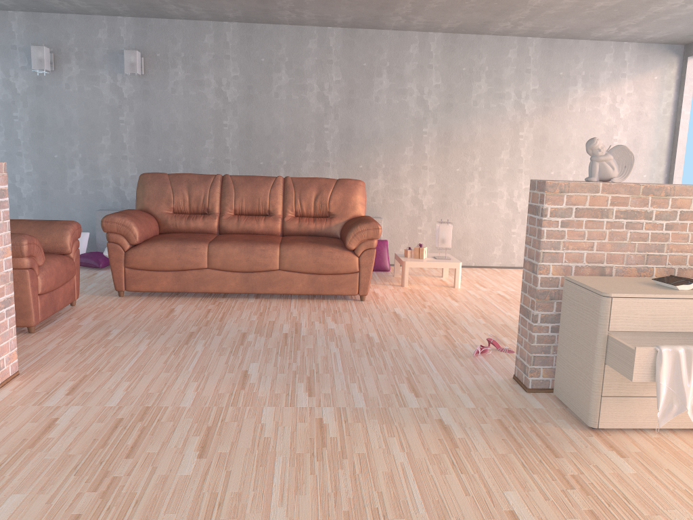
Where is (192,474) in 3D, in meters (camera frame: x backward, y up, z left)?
(-2.13, -0.76, 0.55)

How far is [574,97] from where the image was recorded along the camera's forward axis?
6444mm

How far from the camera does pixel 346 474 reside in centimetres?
217

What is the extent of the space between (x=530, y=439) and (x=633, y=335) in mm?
677

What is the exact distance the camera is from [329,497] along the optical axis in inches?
79.4

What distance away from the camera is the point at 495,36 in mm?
6284

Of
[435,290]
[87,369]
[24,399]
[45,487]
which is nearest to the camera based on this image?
[45,487]

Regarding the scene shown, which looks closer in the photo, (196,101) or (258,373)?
(258,373)

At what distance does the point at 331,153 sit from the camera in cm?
636

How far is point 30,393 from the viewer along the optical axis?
9.16 feet

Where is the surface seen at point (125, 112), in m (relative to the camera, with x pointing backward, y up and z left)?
(-6.15, 1.51, 2.27)

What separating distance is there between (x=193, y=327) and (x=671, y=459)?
9.26 feet

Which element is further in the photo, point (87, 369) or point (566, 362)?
point (87, 369)

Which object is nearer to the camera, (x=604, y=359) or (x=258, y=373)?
(x=604, y=359)

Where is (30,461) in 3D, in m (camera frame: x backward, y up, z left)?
(-2.18, -0.73, 1.15)

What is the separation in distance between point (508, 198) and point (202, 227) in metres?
3.34

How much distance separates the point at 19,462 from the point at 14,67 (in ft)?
16.9

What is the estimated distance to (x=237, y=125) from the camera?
6253mm

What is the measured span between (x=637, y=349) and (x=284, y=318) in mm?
2503

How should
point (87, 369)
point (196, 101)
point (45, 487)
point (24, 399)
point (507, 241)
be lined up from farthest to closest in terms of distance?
point (507, 241) > point (196, 101) > point (87, 369) > point (24, 399) > point (45, 487)

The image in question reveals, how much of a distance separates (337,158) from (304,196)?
114cm

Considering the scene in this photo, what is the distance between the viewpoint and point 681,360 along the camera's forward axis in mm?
2308

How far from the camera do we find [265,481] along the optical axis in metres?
2.10
